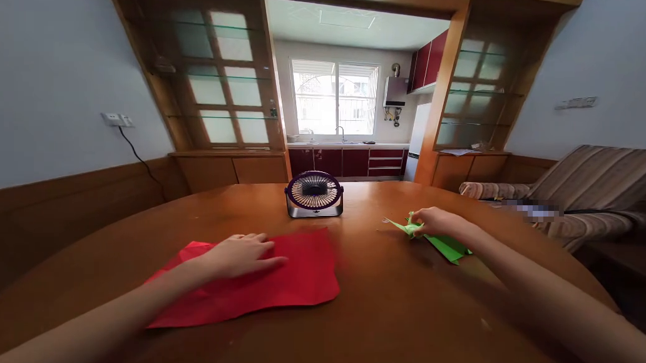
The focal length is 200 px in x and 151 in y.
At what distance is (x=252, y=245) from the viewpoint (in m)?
0.334

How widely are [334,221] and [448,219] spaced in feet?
1.022

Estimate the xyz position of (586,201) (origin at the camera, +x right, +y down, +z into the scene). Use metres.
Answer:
(1.719, 0.160, 1.055)

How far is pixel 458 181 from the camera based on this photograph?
182.8 centimetres

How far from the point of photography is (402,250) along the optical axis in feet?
1.312

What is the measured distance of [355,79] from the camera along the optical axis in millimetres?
4430

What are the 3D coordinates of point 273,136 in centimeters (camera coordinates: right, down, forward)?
(-43.2, -53.4, 197.8)

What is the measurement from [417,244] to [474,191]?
1.428 metres

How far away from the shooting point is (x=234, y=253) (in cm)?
30.4

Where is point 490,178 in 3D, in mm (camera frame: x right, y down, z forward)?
(1694, -41, 1811)

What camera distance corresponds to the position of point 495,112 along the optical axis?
1942mm

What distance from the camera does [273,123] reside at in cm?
195.4

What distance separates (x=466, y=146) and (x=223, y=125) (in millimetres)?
2495

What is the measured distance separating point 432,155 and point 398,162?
1.464 meters

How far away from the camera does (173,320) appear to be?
24.8 cm

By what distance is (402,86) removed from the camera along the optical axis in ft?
10.955
